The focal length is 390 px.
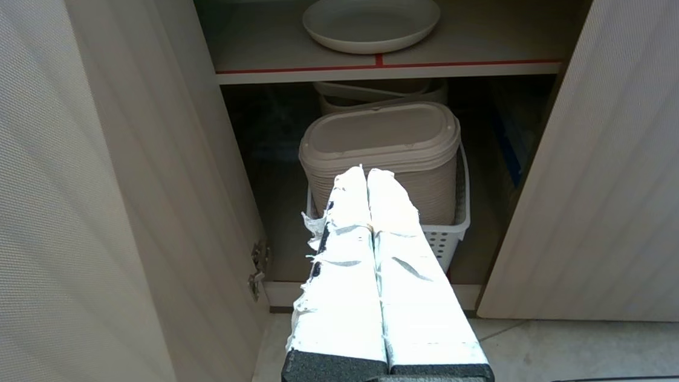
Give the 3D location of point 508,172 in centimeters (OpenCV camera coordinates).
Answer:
(30.7, -3.3, 71.5)

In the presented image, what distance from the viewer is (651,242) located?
55.0 cm

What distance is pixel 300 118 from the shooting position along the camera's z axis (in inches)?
43.42

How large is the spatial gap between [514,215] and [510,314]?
27.2 cm

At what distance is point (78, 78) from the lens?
292 millimetres

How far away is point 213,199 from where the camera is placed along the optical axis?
51.5cm

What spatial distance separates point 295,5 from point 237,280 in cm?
48.4

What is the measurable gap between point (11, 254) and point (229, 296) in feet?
1.141

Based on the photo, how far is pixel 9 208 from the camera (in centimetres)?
24.3

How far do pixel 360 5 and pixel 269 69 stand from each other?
0.719ft

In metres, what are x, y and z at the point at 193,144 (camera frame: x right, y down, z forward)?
(-0.171, -0.055, 0.461)

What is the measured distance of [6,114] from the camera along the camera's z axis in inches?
9.45

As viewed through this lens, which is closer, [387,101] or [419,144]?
[419,144]

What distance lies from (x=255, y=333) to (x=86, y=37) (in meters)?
0.537

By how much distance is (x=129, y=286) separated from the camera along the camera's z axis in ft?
1.157

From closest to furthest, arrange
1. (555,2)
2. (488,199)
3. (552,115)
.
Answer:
(552,115) → (555,2) → (488,199)

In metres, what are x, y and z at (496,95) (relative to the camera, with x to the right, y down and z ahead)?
(0.324, -0.198, 0.822)

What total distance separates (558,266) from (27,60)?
2.225 feet

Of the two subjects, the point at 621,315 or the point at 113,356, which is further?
the point at 621,315

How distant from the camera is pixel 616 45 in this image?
36.2 centimetres

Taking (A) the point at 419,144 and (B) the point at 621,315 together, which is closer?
(A) the point at 419,144

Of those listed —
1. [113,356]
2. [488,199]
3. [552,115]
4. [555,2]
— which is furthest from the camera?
[488,199]

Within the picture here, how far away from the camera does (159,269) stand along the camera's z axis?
1.302 ft
